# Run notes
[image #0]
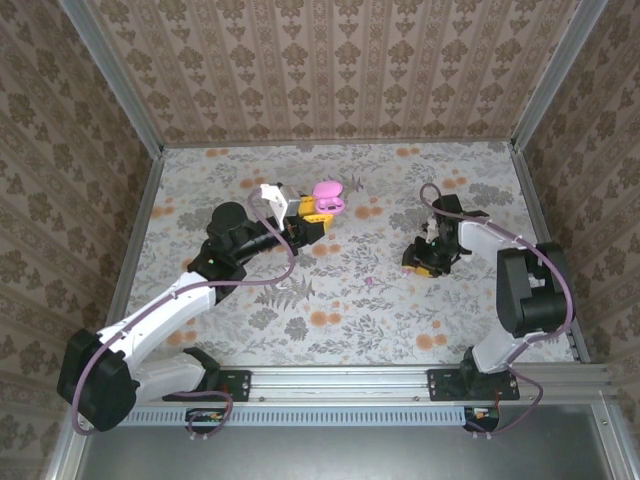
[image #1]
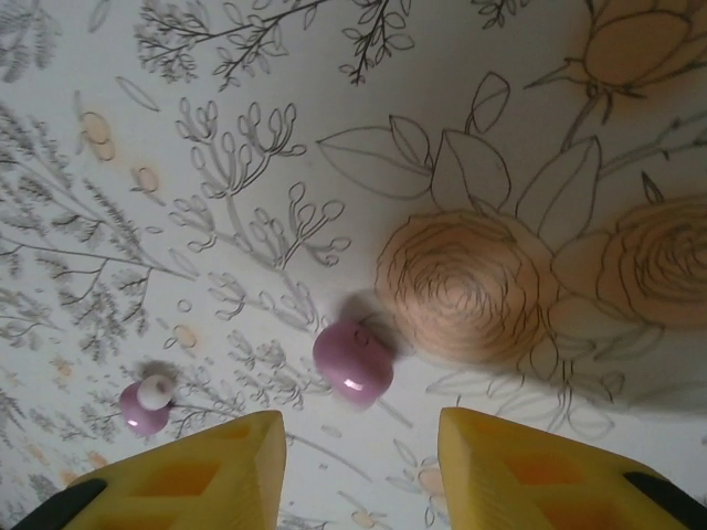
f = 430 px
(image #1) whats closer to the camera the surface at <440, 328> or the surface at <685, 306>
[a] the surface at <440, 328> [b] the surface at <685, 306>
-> b
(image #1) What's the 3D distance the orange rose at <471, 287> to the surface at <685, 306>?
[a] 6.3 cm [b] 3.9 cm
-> b
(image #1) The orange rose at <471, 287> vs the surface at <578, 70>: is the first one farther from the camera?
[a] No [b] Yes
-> b
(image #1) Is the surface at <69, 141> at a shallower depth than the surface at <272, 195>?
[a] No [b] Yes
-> a
